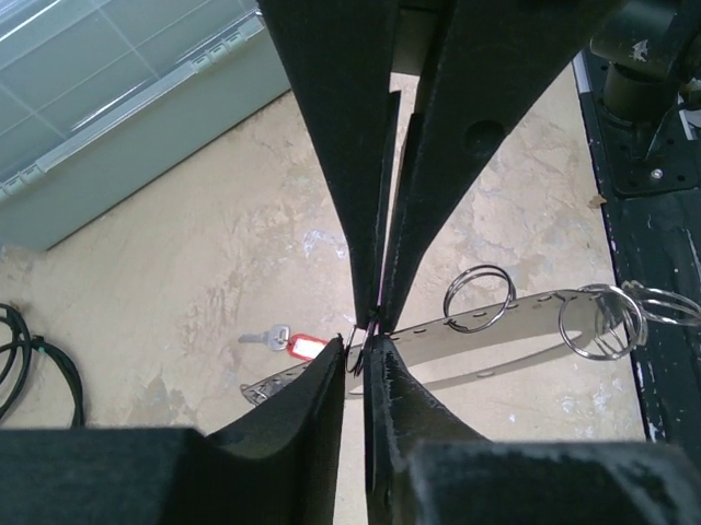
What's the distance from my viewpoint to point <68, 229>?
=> I'd say 58.2cm.
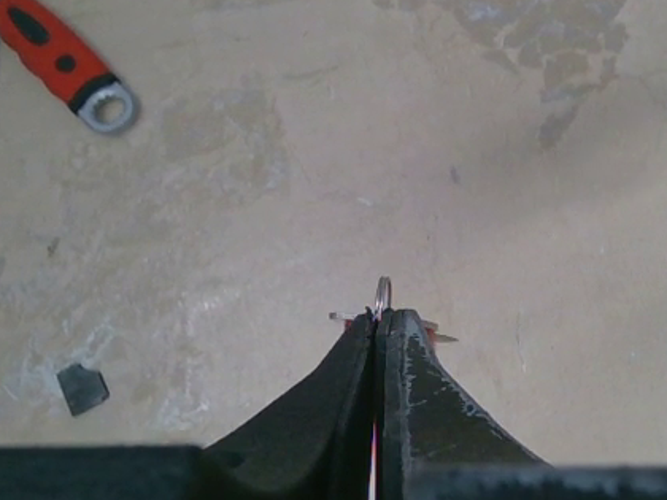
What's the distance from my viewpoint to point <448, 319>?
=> I'd say 36.7cm.
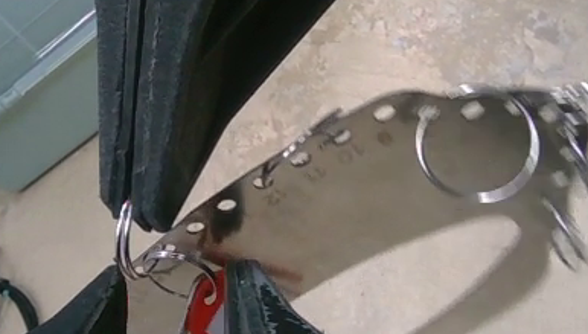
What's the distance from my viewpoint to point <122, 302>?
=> I'd say 12.0cm.
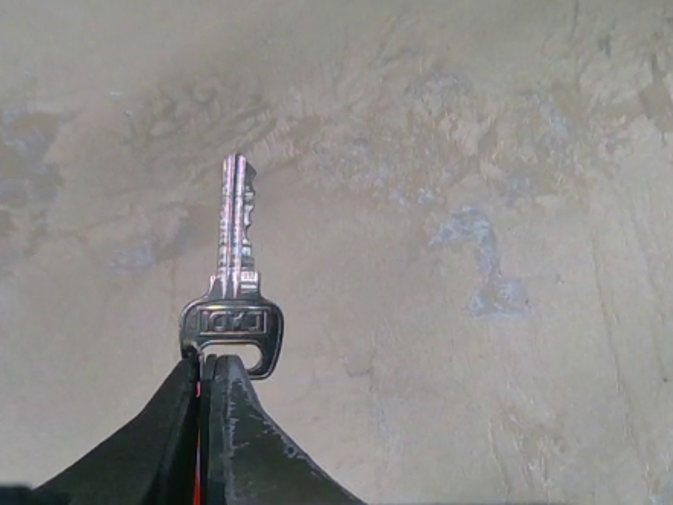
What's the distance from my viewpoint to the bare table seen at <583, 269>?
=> I'd say 33.9cm.
